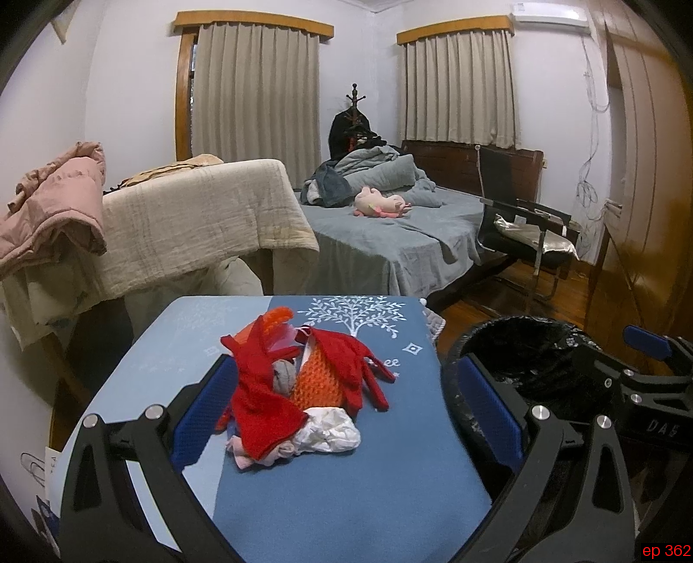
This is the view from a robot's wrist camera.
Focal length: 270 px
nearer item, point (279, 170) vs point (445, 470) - Point (445, 470)
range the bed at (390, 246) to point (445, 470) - 875 millimeters
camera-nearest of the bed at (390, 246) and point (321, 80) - The bed at (390, 246)
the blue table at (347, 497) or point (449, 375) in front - The blue table at (347, 497)
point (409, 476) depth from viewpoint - 230 millimeters
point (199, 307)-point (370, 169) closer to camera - Point (199, 307)
